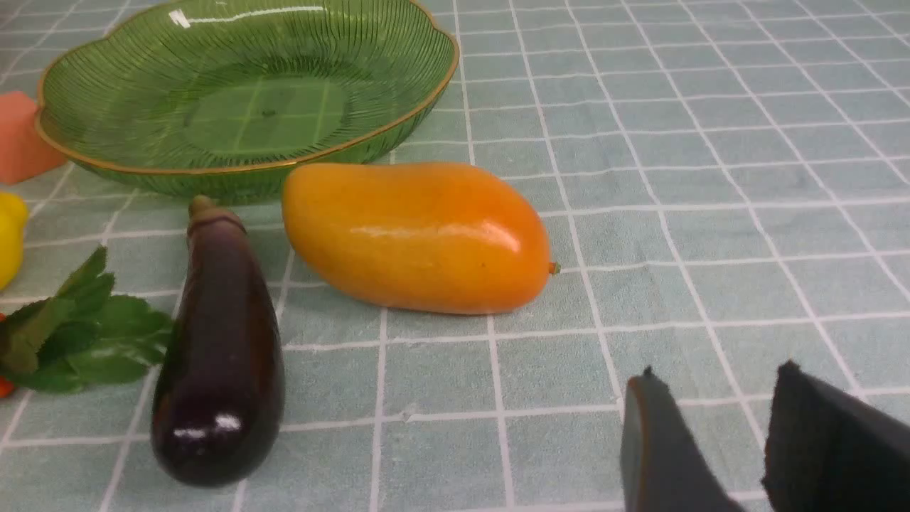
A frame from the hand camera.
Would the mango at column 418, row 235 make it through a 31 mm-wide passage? No
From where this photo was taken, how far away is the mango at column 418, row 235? ~25.5 cm
